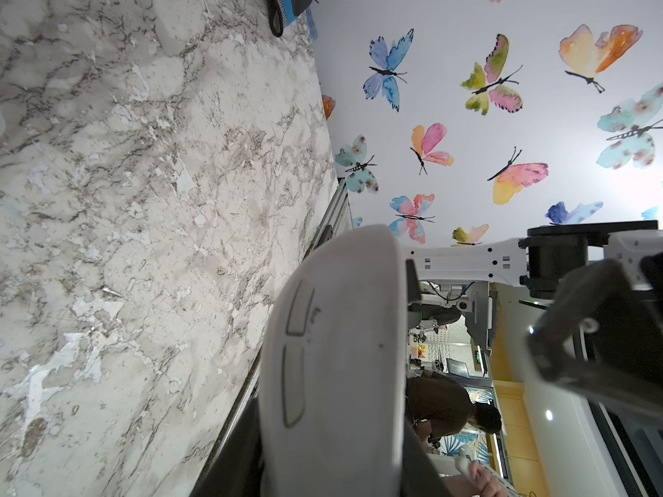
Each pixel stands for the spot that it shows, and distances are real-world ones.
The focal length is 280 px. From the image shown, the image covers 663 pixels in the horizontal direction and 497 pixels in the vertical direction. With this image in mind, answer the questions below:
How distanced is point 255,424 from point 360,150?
0.715 metres

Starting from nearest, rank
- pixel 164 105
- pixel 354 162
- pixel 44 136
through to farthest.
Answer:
1. pixel 44 136
2. pixel 164 105
3. pixel 354 162

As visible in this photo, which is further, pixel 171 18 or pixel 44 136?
pixel 171 18

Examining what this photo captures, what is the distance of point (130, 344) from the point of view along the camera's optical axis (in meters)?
0.197

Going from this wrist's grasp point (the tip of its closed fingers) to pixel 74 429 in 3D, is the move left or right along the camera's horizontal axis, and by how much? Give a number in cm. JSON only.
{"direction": "left", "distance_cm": 15.4}

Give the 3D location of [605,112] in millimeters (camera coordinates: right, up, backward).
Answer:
(551, 257, -593)

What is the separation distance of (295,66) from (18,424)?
52.6cm

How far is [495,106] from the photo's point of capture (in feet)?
2.016

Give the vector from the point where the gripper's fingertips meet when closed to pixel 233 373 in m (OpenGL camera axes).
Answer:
(-0.106, -0.080, -0.214)

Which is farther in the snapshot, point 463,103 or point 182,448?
point 463,103

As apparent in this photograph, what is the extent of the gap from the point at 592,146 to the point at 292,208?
66.2cm

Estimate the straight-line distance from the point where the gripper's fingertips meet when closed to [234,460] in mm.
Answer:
37

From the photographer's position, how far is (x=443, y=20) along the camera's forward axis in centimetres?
56.8

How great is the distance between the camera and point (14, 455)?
13.7 cm

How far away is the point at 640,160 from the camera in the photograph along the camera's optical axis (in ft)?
2.054

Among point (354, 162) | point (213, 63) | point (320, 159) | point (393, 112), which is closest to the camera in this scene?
point (213, 63)

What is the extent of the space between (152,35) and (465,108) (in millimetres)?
608

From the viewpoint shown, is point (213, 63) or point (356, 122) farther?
point (356, 122)

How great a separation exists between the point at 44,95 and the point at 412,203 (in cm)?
73.2

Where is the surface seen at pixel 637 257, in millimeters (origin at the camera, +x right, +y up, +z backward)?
(313, -9, -299)

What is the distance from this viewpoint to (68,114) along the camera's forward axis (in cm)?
16.6

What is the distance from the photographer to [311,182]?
545mm

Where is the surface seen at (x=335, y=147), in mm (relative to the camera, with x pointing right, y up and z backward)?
(9, 248, -737)

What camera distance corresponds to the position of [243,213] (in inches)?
13.04

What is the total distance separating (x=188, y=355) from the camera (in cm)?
24.7

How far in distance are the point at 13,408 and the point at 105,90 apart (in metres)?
0.187

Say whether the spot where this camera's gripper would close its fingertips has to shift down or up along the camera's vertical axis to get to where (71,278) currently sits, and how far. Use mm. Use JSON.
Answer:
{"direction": "up", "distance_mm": 35}
